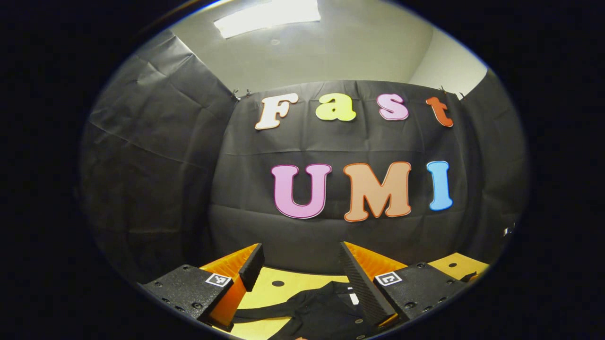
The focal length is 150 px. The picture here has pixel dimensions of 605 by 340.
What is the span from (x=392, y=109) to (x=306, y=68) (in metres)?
1.591

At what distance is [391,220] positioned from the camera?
1.826 feet

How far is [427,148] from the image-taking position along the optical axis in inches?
21.68

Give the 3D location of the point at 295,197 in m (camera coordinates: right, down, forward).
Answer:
(-0.033, 0.144, 0.714)

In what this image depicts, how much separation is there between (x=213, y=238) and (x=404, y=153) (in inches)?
45.29

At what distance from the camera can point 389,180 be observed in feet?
1.923

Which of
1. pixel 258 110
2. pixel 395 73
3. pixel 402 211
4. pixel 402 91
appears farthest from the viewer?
pixel 395 73

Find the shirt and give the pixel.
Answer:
(321, 309)

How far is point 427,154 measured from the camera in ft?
1.793

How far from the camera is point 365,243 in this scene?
0.559 meters

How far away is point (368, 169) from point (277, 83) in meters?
2.100

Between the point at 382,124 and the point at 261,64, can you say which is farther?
the point at 261,64

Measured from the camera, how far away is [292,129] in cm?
81.0

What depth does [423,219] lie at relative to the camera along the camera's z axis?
1.639 feet

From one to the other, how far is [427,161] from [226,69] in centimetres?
258.7

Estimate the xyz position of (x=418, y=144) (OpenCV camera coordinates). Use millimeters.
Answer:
(574, -151, 571)

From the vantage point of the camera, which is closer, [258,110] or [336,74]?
[258,110]

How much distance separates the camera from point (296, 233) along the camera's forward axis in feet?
2.103
